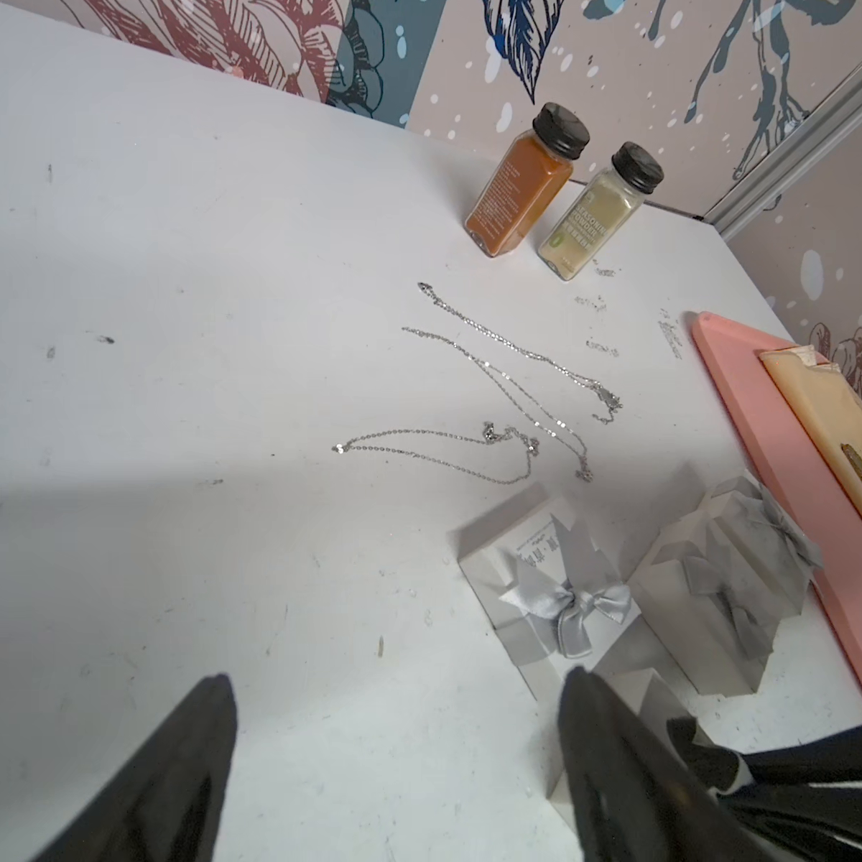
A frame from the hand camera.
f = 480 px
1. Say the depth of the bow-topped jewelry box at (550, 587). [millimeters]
244
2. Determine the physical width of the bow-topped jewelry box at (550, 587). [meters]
0.076
